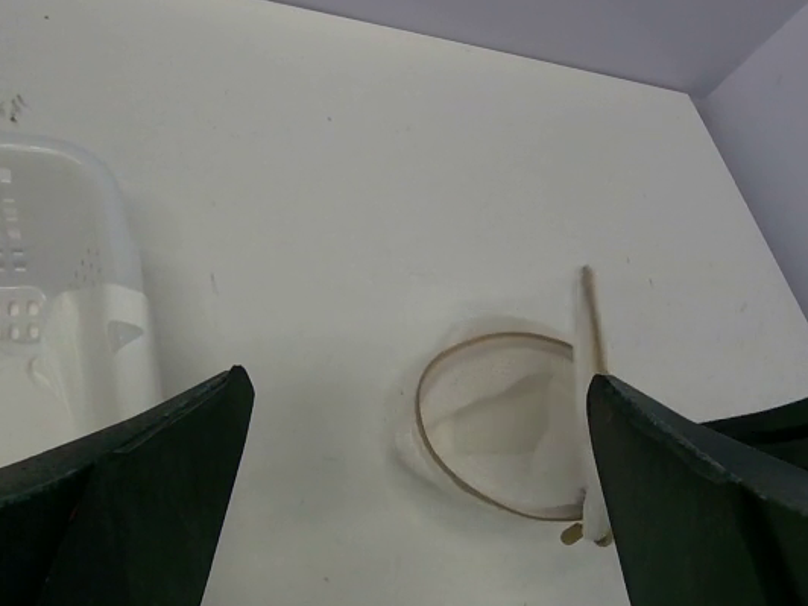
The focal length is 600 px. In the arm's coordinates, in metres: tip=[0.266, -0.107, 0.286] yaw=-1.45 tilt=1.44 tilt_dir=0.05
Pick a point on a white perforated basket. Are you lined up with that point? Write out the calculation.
White perforated basket: pixel (56, 362)
Where the gripper would land if it went straight down: (231, 549)
Error right in the image ~ -0.120 m
Error up in the image ~ 0.089 m
Image right, in the arm's axes = (cos(yaw), sin(yaw)) = (cos(-1.45), sin(-1.45)) = (0.121, -0.993)
Image up, in the arm's axes = (-sin(yaw), cos(yaw)) = (0.993, 0.121)
Move = error right * image right + error up * image up = -0.120 * (0.121, -0.993) + 0.089 * (0.993, 0.121) = (0.074, 0.130) m
Target = tip + move = (0.266, -0.107) + (0.074, 0.130) = (0.340, 0.023) m
Length of the move = sqrt(0.074**2 + 0.130**2) = 0.150 m
Lined up (within 0.02 m)? 0.150 >= 0.02, so no
